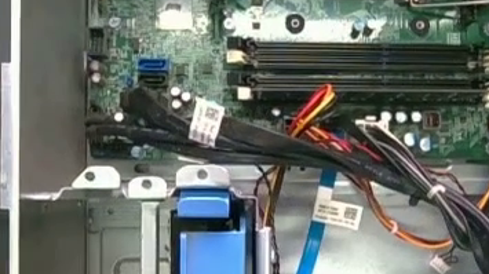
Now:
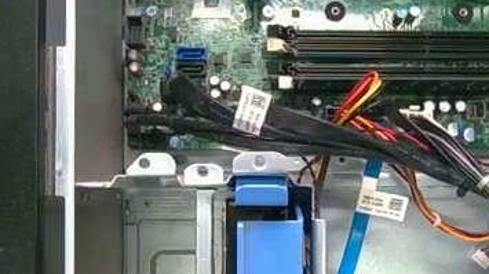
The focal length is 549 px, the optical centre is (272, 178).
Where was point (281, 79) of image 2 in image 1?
[240, 90]
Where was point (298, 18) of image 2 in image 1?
[258, 30]
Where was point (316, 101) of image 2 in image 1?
[275, 111]
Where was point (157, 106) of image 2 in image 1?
[119, 116]
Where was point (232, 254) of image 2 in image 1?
[175, 264]
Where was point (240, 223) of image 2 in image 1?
[183, 234]
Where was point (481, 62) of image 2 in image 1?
[437, 74]
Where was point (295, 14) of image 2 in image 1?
[255, 26]
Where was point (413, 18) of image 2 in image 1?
[371, 31]
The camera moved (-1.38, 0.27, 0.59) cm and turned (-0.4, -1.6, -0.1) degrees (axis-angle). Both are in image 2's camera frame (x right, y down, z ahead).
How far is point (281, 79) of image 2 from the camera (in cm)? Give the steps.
In image 1: (240, 90)
Lens distortion: small
Without the rotation = (240, 90) rotated by (0.4, 1.6, 0.1) degrees = (255, 86)
Parallax in x = 255 − 281 = -26 px
Pixels from centre = 255 − 272 = -17 px
Depth = (focal length × move right − pixels from centre × move ahead) ÷ parallax = (549 × (-1.38) − (-17) × 0.59) ÷ (-26) = (-757.62 − (-10.03)) ÷ (-26) = -747.59 ÷ (-26) = 28.8 cm
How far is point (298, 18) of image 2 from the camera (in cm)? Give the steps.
In image 1: (258, 30)
Lens distortion: small
Without the rotation = (258, 30) rotated by (0.4, 1.6, 0.1) degrees = (274, 26)
Parallax in x = 274 − 298 = -24 px
Pixels from centre = 274 − 272 = 2 px
Depth = (focal length × move right − pixels from centre × move ahead) ÷ parallax = (549 × (-1.38) − 2 × 0.59) ÷ (-24) = (-757.62 − 1.18) ÷ (-24) = -758.8 ÷ (-24) = 31.6 cm
